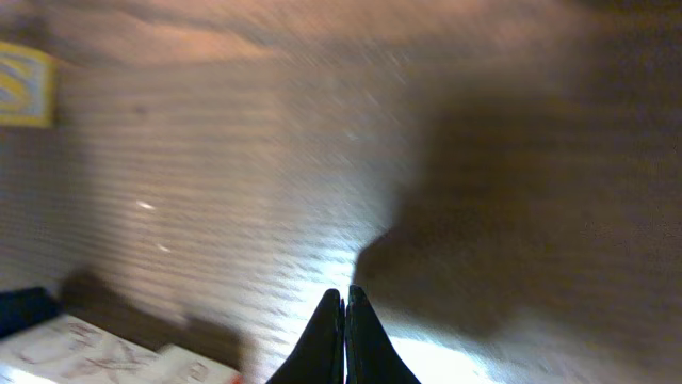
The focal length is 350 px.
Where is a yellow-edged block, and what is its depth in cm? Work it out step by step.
Position in the image: (21, 86)
Edges: (28, 47), (28, 126)
Apparent size = 126 - 47 = 79 px
True size ~ 3.1 cm
Distance = focal length * true size / apparent size = 350 * 3.1 / 79 = 13.7 cm
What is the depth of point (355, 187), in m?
0.102
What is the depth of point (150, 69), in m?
0.124
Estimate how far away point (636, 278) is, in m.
0.080
